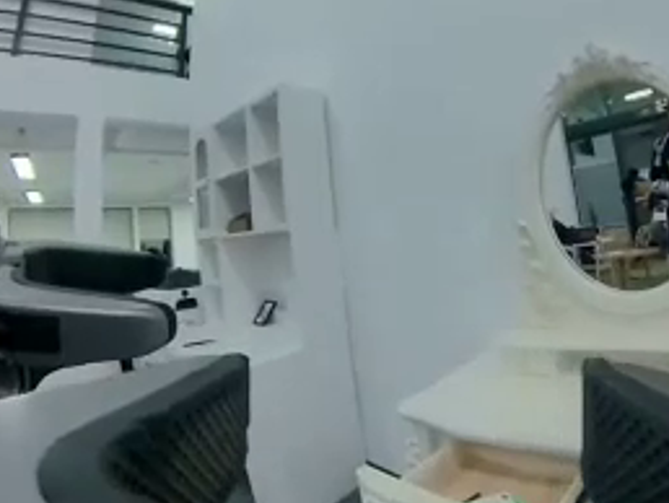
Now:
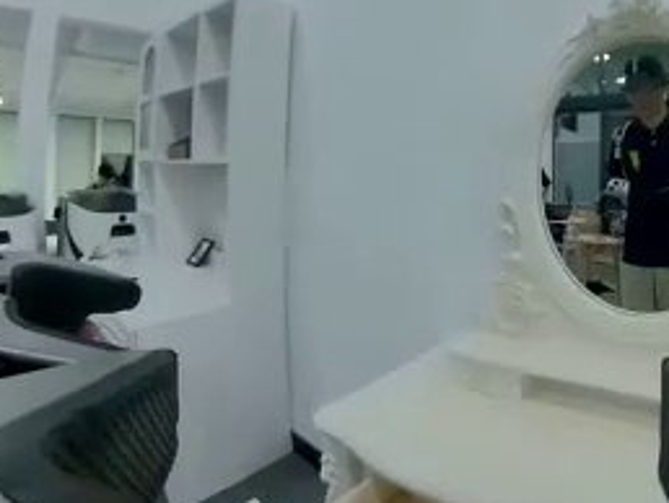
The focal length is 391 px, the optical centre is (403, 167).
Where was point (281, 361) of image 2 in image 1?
[352, 397]
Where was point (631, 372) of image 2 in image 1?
[638, 336]
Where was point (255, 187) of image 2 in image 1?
[313, 247]
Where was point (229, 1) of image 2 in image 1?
[271, 95]
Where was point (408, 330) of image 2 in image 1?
[460, 344]
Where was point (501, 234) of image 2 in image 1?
[522, 249]
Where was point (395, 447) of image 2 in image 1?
[464, 417]
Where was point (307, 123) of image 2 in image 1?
[350, 187]
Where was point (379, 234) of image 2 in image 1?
[425, 269]
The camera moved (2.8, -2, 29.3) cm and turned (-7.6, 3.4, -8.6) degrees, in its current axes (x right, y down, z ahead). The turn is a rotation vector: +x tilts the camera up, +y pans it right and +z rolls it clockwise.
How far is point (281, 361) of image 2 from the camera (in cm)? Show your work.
Match in image 1: (352, 397)
Lens distortion: too large to triangulate
Depth by eye ≈ 155.6 cm
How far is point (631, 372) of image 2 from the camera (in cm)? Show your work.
Match in image 1: (638, 336)
Lens distortion: too large to triangulate
Depth by eye ≈ 67.3 cm
